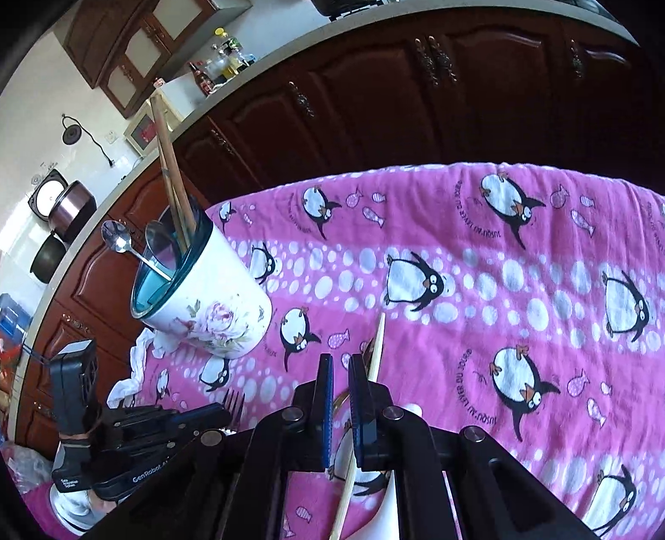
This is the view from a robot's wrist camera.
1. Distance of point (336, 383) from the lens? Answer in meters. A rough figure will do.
0.19m
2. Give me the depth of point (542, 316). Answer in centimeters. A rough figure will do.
14cm
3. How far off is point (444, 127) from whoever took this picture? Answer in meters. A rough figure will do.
0.64m
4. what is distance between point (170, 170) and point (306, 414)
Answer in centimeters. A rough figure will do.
18cm
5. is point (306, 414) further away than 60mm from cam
yes
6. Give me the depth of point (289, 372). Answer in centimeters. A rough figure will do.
21cm
